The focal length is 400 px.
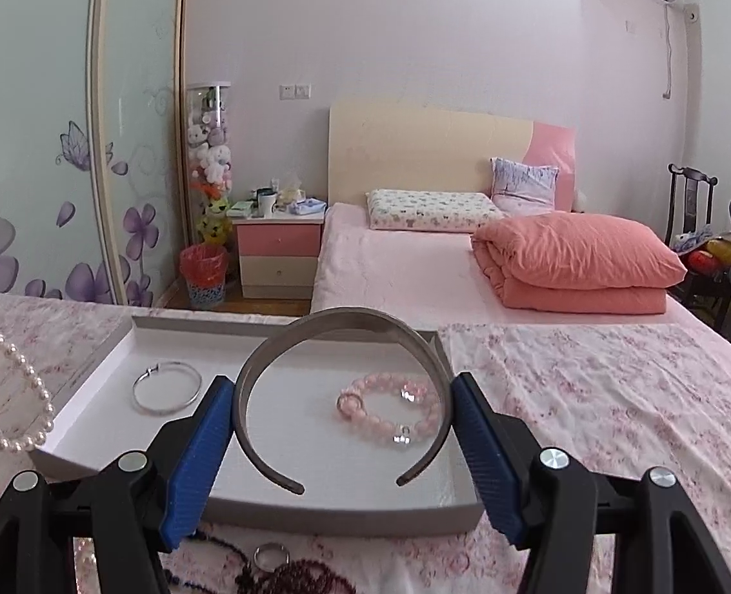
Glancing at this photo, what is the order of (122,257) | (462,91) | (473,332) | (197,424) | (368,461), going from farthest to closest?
(462,91), (122,257), (473,332), (368,461), (197,424)

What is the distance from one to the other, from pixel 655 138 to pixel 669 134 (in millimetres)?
174

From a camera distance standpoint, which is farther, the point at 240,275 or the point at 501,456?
the point at 240,275

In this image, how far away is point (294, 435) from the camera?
297 mm

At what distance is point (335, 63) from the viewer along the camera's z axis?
194.4 centimetres

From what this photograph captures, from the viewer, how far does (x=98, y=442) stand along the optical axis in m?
0.256

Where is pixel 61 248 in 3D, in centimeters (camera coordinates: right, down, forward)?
(-110.6, -16.5, 113.8)

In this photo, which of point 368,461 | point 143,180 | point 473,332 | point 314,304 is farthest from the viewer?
point 143,180

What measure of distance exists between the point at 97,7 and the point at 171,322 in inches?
61.48

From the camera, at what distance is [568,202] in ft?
7.066

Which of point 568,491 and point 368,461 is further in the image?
point 368,461

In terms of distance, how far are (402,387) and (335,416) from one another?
66 millimetres

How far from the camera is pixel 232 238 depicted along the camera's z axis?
2.101 metres

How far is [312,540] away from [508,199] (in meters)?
2.132

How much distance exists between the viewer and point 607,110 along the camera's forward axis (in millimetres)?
2060

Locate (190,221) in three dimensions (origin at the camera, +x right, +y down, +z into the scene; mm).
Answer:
(-1085, -463, 2270)

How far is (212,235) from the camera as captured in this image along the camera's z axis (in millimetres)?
2106

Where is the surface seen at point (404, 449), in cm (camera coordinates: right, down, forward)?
(3.1, 11.6, 28.9)

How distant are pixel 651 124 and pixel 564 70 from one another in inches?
32.61

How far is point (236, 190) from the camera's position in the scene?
7.268ft

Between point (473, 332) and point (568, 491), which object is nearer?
point (568, 491)

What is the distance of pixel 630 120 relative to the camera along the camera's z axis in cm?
208.0

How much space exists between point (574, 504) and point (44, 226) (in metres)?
1.518
